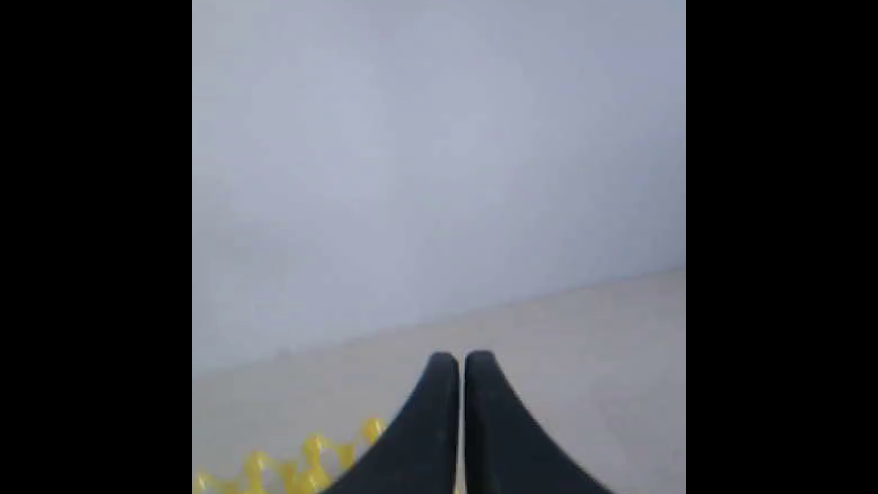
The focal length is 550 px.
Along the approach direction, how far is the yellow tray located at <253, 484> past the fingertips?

25.4 cm

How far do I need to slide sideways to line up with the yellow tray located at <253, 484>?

Left by 16.7 cm

